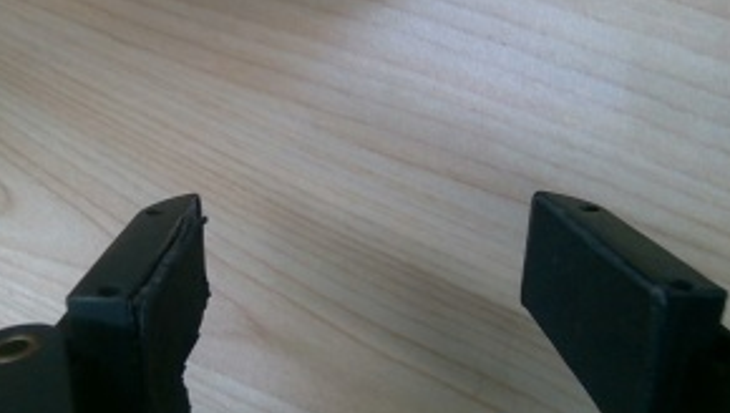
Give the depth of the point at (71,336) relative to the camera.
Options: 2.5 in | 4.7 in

2.5 in

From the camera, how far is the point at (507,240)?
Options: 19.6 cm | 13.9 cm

13.9 cm

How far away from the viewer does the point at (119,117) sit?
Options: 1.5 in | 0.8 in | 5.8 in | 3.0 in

5.8 in

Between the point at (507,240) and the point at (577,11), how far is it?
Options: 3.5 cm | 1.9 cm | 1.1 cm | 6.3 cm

6.3 cm

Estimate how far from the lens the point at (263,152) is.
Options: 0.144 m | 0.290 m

0.144 m

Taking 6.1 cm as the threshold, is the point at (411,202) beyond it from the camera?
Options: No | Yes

Yes

